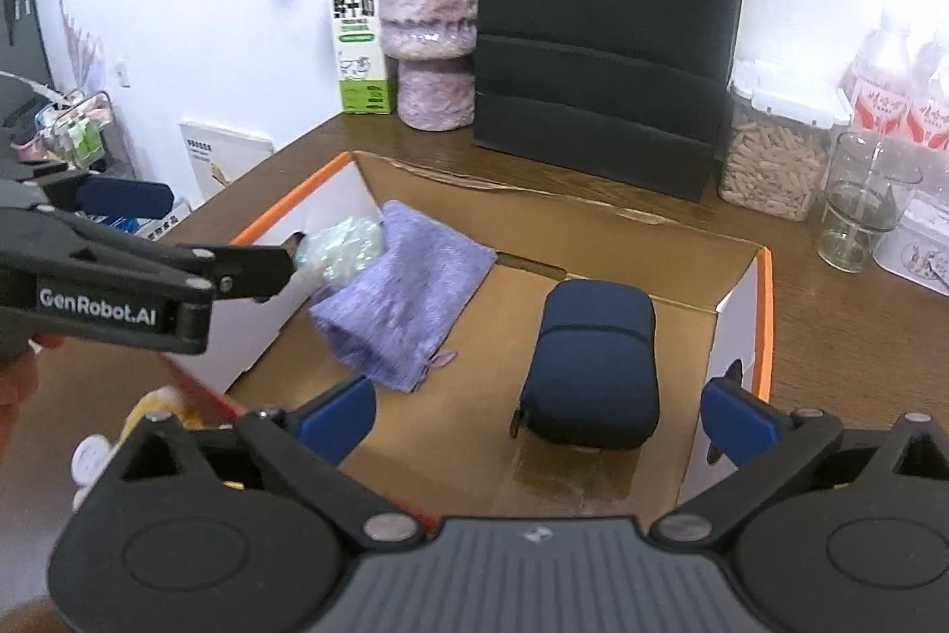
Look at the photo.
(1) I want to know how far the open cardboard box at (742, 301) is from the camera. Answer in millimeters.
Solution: 309 mm
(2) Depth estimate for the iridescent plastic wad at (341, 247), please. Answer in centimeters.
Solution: 32.3 cm
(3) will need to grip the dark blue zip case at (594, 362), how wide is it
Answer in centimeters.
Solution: 7.1 cm
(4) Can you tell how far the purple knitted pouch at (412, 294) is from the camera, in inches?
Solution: 12.5 in
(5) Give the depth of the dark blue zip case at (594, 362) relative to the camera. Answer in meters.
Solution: 0.272 m
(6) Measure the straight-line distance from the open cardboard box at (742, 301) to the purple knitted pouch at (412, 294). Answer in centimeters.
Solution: 21.5 cm
